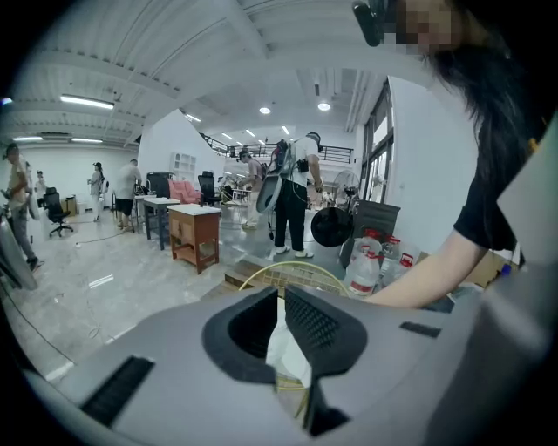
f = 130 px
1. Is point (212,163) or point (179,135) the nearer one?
Point (179,135)
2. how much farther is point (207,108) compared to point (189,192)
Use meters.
1.97 metres
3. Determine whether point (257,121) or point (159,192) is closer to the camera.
Point (159,192)
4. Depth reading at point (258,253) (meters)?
1.80 metres
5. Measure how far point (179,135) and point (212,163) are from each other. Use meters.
2.07 metres
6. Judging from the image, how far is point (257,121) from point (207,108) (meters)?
2.70 metres
